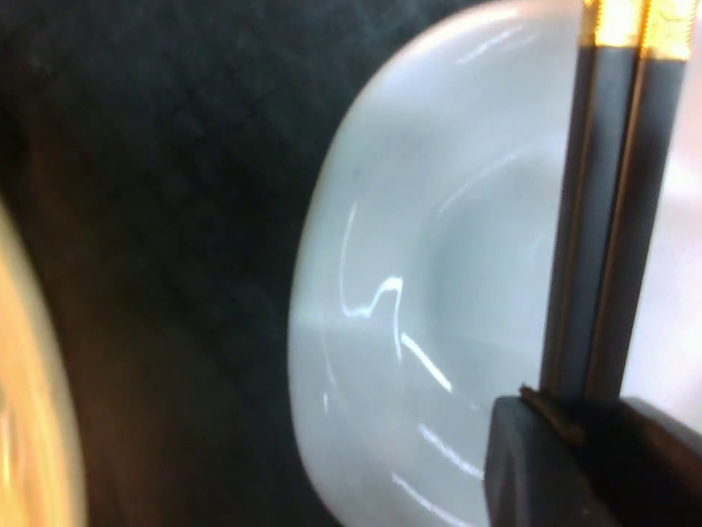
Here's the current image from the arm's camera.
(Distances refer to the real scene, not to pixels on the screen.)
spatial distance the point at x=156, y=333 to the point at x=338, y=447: 57 mm.
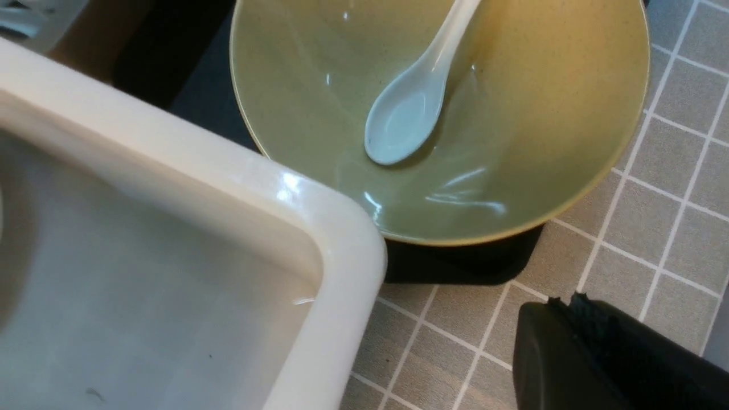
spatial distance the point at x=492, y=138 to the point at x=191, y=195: 199 mm.
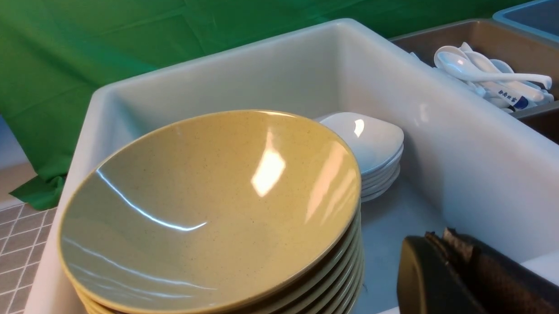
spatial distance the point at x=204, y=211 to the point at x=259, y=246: 68 mm.
